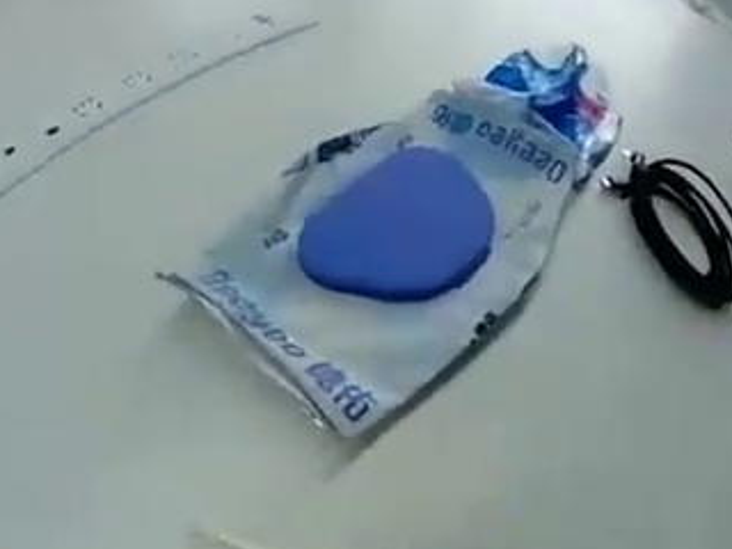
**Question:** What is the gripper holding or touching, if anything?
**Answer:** Nothing that can be seen; no gripper is clearly in view

**Question:** How far away does the point at (653,419) sit from the point where this was shot?
**Answer:** 20.6 cm

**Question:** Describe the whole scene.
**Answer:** A crumpled white packet with blue lettering lies on a white surface, with a flat, rounded blue lump on top of it. A coiled black cable sits to the right, and a curved line with a row of dark marks runs across the upper left.

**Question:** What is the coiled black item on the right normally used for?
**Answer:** Connecting electronic devices

**Question:** The point at (142,90) to the point at (227,403), how far?
**Answer:** 24.2 cm

